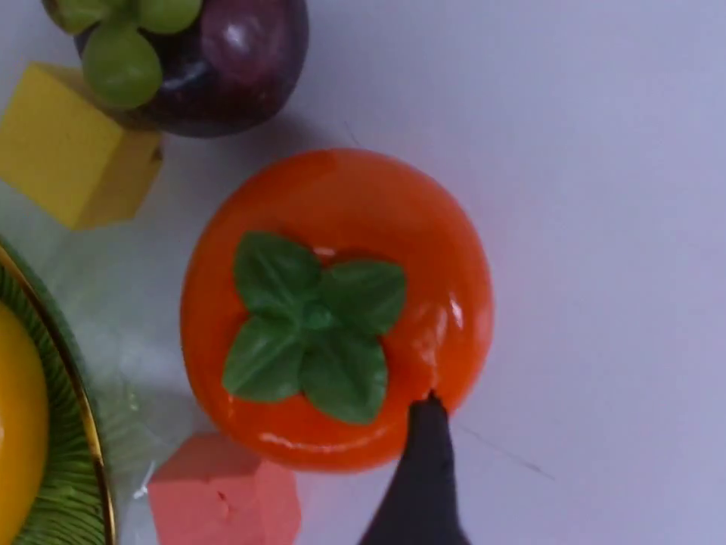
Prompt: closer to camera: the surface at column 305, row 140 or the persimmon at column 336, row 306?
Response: The persimmon at column 336, row 306.

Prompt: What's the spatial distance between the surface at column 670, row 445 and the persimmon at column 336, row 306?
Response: ~4.8 inches.

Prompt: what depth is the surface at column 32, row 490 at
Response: ~9.0 inches.

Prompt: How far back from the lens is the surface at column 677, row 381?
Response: ~8.4 inches.

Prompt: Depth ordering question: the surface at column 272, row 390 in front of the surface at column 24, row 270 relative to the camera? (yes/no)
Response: Yes.

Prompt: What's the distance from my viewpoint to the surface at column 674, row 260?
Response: ~8.2 inches.

